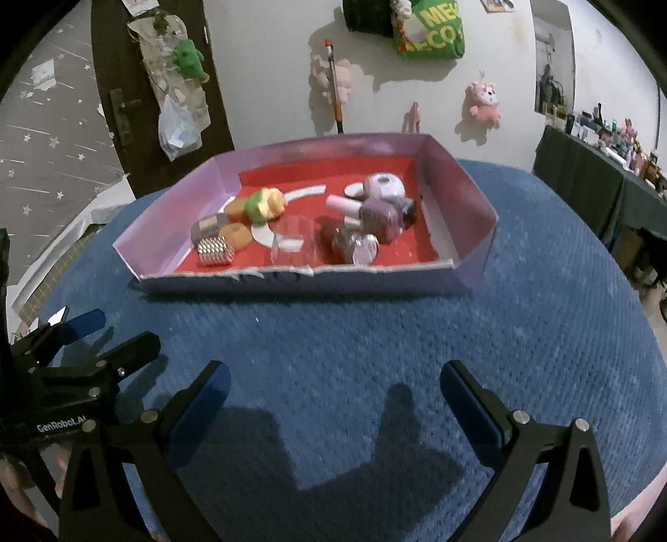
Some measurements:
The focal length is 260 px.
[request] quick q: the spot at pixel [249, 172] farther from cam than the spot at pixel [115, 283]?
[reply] Yes
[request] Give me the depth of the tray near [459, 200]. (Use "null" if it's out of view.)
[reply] 19.4 centimetres
